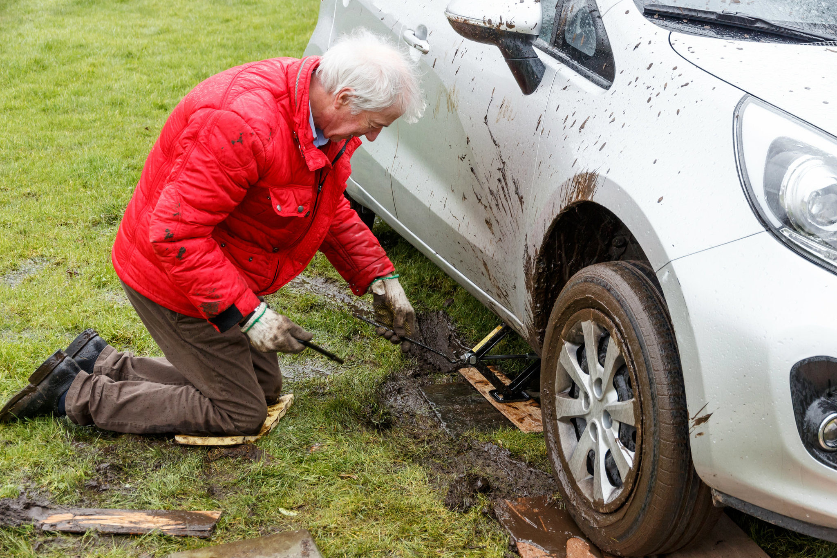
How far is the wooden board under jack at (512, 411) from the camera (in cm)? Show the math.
Edge pixels: (471, 367), (542, 430)
Physical span: about 37.8 cm
Apparent span = sqrt((542 - 471)^2 + (430 - 367)^2) = 95 px
Focal length: about 730 px
Distance = focal length * physical span / apparent span = 730 * 37.8 / 95 = 290.5 cm
